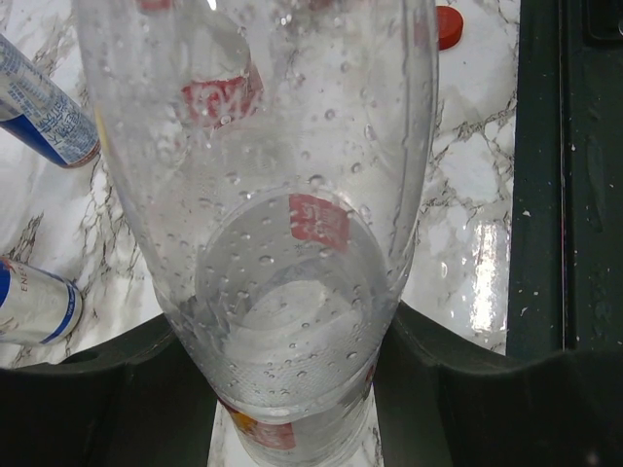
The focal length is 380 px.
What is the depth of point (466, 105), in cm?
30.0
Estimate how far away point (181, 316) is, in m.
0.082
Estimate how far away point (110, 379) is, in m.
0.061
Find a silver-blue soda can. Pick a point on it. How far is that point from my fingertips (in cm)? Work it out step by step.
Where the fingertips would meet: pixel (297, 286), depth ≈ 14.9 cm
Silver-blue soda can: pixel (40, 114), depth ≈ 28.8 cm
Ahead = object depth − fingertip depth = 28.8 − 14.9 = 13.9 cm
Right of the fingertips ≈ -20.2 cm
Down from the fingertips ≈ -11.3 cm
Distance = √(ahead² + right² + down²) = √(13.9² + (-20.2)² + (-11.3)²) = 27.0 cm
